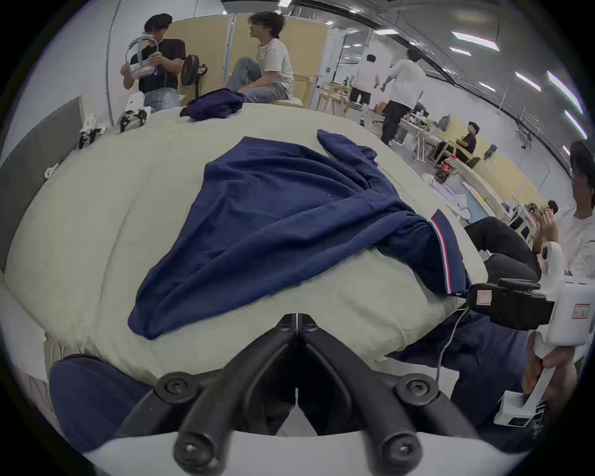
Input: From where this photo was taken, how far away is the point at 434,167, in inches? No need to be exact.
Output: The depth is 103in.
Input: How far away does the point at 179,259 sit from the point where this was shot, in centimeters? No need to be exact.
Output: Maybe 18cm.
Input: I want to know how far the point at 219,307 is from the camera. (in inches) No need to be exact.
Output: It's roughly 7in from the lens.
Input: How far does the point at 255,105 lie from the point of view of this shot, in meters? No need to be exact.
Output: Approximately 0.78m.
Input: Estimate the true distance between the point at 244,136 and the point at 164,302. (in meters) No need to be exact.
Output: It comes to 0.43m.
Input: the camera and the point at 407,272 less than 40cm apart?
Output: yes
